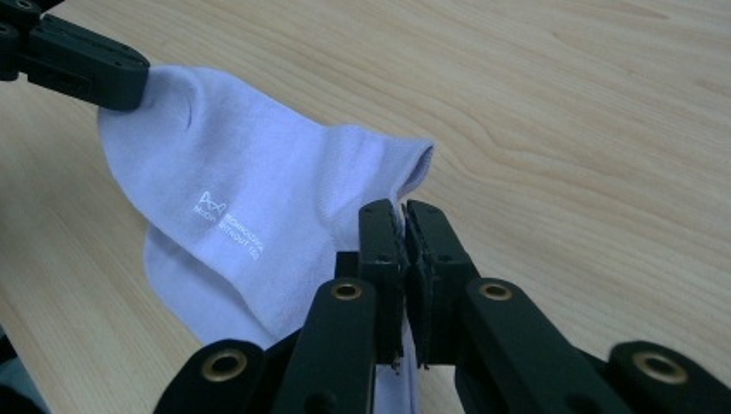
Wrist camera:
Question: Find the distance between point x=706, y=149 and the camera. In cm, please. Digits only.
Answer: 19.9

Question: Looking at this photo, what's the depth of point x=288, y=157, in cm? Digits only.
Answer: 17.1

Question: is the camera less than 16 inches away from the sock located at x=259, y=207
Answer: Yep.

